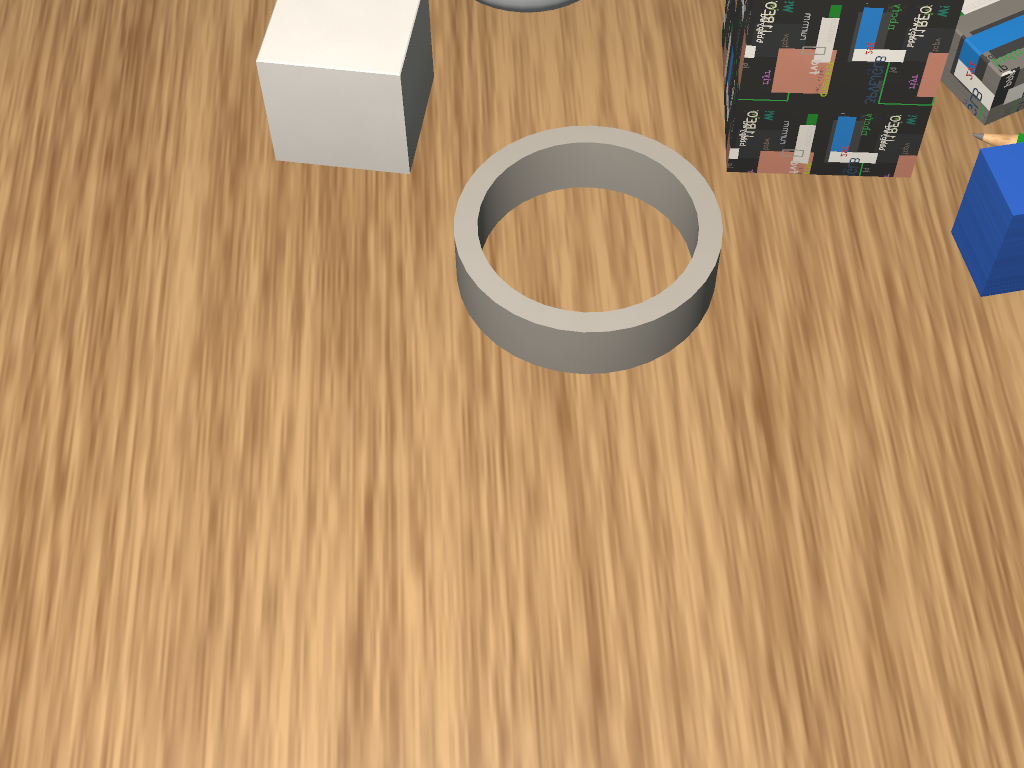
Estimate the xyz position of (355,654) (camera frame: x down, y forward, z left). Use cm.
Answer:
(8.2, 46.0, 4.7)

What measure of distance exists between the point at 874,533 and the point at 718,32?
0.230 metres

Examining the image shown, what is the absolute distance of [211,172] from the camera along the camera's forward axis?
570mm

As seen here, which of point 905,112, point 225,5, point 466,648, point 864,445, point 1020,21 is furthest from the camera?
point 225,5

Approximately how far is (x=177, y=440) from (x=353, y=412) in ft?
0.192

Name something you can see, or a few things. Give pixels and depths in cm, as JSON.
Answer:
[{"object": "cube", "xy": [347, 81], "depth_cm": 53.2}]

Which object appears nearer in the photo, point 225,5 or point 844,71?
point 844,71

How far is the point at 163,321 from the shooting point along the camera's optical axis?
1.743 feet

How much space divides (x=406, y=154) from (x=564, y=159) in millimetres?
58

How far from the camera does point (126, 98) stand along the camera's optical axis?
59.2 cm

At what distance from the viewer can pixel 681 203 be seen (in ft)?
1.771

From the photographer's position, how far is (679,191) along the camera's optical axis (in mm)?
537

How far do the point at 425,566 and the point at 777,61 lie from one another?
0.685 ft

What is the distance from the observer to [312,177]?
1.864 ft

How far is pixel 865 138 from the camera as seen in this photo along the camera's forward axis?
0.548 m

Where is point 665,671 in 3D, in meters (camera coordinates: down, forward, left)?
(0.086, 0.456, -0.046)

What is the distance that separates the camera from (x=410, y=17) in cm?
54.2
